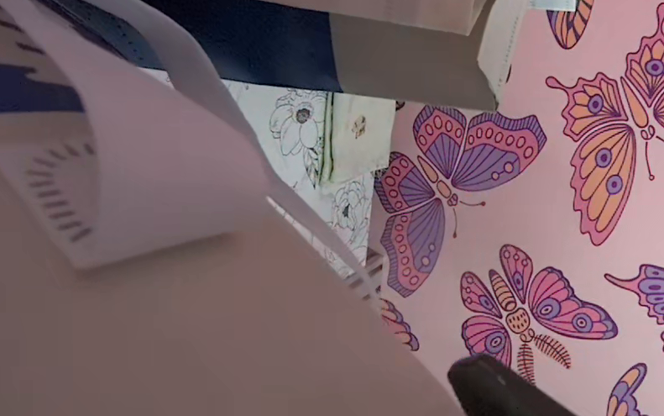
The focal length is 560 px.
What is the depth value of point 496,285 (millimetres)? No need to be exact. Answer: approx. 718 mm
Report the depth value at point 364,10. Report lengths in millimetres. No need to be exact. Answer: approx. 197 mm
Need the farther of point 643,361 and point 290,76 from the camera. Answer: point 643,361
